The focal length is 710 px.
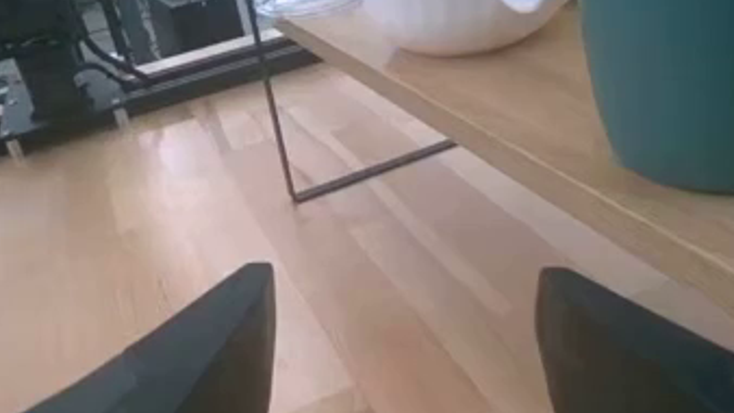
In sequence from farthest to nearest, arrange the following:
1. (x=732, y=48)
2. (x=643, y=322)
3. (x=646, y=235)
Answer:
(x=646, y=235), (x=732, y=48), (x=643, y=322)

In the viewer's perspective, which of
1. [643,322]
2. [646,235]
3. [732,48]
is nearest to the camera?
[643,322]

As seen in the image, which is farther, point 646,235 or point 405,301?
point 405,301

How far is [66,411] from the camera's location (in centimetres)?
6.0

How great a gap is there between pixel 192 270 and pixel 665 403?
407mm

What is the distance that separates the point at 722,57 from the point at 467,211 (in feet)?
1.042

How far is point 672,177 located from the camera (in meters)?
0.172

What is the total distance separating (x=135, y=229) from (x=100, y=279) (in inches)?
2.47

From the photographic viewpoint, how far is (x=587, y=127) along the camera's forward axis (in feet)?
0.702

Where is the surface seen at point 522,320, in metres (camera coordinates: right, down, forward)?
(0.079, 0.058, 0.367)

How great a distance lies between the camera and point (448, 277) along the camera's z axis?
0.406m

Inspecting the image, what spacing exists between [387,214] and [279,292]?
9.9 centimetres

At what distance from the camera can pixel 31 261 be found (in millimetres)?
496

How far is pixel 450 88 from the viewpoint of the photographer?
25.7 cm

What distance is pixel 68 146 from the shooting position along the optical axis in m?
0.689

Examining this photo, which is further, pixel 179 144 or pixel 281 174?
pixel 179 144

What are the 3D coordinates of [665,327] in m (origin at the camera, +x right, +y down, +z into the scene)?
(0.036, 0.014, 0.086)

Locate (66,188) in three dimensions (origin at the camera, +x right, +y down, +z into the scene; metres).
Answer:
(-0.258, -0.016, 0.599)

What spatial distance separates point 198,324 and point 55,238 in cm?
49.4

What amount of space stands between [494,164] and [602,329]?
135 millimetres

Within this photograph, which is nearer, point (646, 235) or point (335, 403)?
point (646, 235)

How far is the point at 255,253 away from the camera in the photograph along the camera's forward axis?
18.17 inches

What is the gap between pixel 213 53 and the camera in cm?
79.1
